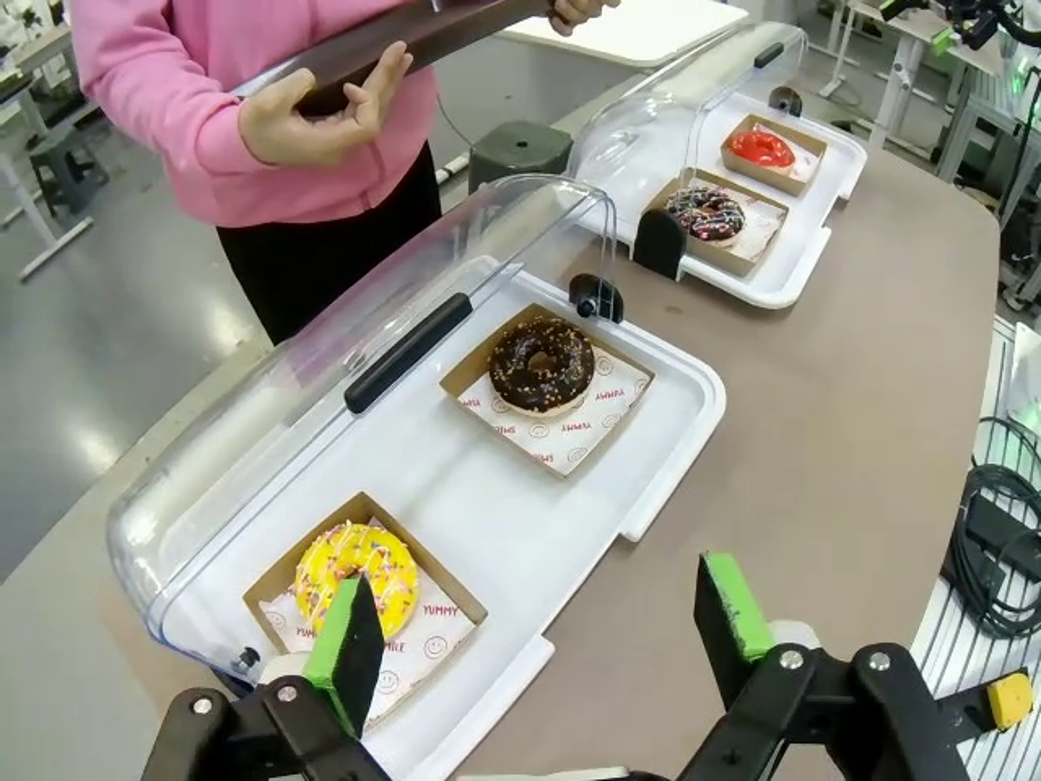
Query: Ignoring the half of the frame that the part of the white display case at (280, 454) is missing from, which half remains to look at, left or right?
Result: left
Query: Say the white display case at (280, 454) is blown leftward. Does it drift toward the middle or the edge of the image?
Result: the edge
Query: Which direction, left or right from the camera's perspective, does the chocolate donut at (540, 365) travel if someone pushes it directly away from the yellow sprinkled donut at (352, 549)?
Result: right
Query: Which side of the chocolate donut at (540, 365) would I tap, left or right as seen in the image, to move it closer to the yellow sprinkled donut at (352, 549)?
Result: right
